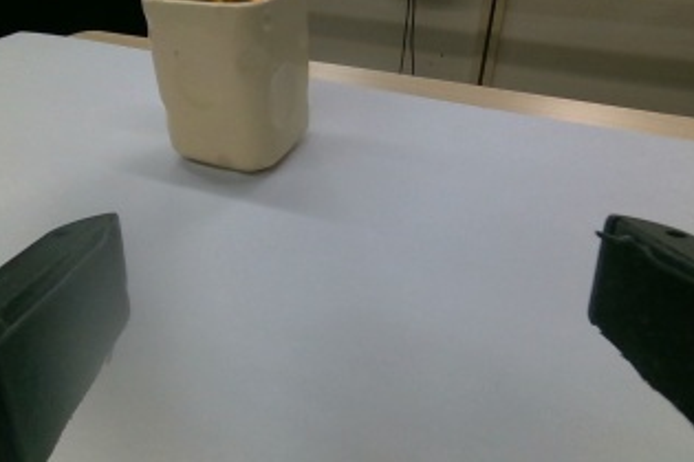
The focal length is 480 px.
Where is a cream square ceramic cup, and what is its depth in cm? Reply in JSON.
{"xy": [228, 47], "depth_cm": 26.2}
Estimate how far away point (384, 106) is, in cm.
40.1
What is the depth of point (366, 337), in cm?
20.5
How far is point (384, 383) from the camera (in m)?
0.187
